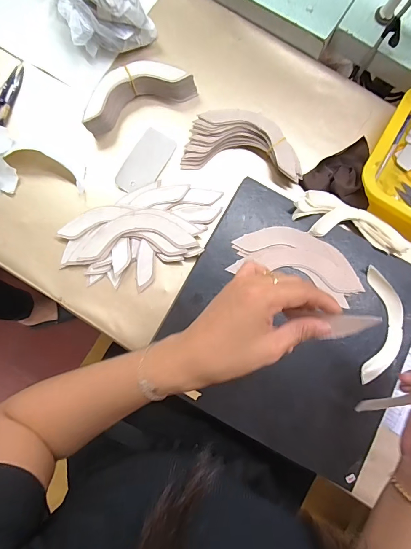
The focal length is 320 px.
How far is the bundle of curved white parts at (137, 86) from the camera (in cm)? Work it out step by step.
Endpoints: (82, 121), (193, 76)
True size ≈ 17.4 cm
Size in the image = √((193 − 82)² + (121 − 76)²) = 120 px
Depth = focal length × true size ÷ size in the image = 320 × 17.4 ÷ 120 = 46.4 cm
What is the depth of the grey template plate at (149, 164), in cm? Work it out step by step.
Endpoints: (164, 134), (126, 192)
True size ≈ 10.1 cm
Size in the image = √((164 − 126)² + (192 − 134)²) = 69 px
Depth = focal length × true size ÷ size in the image = 320 × 10.1 ÷ 69 = 46.8 cm
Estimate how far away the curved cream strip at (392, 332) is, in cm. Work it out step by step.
Endpoints: (373, 266), (365, 384)
True size ≈ 15.8 cm
Size in the image = √((373 − 365)² + (384 − 266)²) = 118 px
Depth = focal length × true size ÷ size in the image = 320 × 15.8 ÷ 118 = 42.8 cm
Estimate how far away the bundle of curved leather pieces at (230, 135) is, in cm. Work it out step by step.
Endpoints: (180, 160), (302, 175)
True size ≈ 17.9 cm
Size in the image = √((302 − 180)² + (175 − 160)²) = 123 px
Depth = focal length × true size ÷ size in the image = 320 × 17.9 ÷ 123 = 46.6 cm
